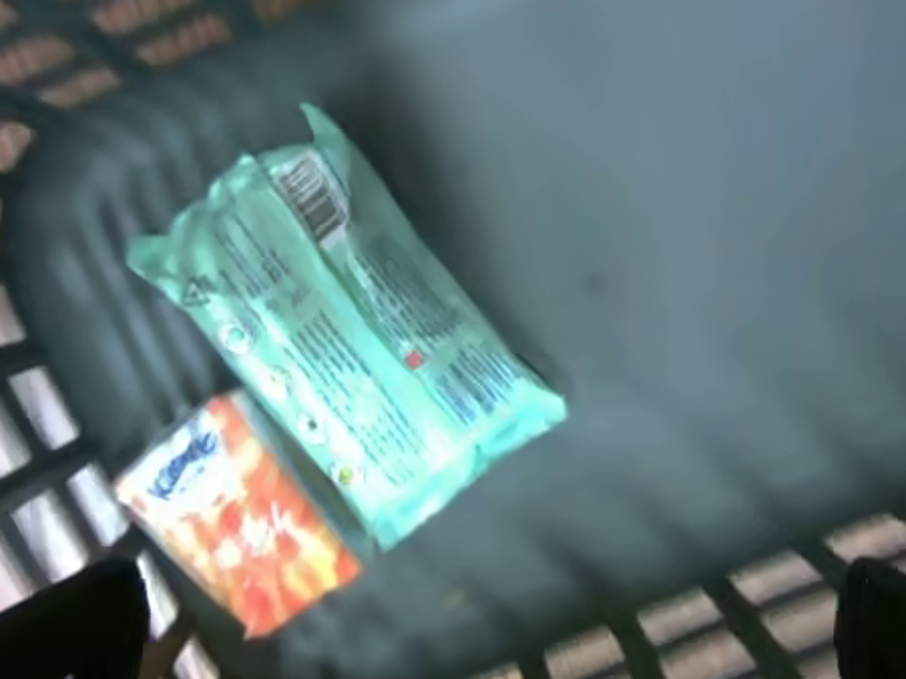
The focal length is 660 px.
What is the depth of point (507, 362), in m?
0.22
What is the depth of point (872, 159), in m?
0.23
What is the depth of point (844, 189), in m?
0.23
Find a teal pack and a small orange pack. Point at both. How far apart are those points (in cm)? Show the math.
Teal pack: at (350, 324), depth: about 20.5 cm
Small orange pack: at (242, 525), depth: about 21.1 cm
Difference in the image plane: about 7.4 cm
Depth difference = 21.1 - 20.5 = 0.6 cm
Total distance = sqrt(difference in the image plane^2 + depth difference^2) = sqrt(7.4^2 + 0.6^2) = 7.4 cm
